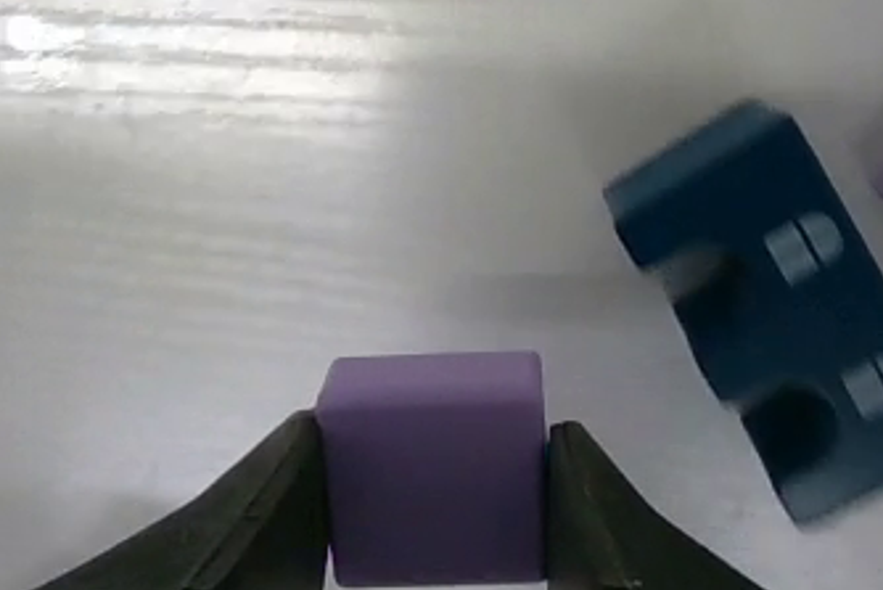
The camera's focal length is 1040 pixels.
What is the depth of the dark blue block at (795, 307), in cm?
14.8
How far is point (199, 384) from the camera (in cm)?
19.3
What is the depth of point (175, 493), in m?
0.200
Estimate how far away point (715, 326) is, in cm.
15.4
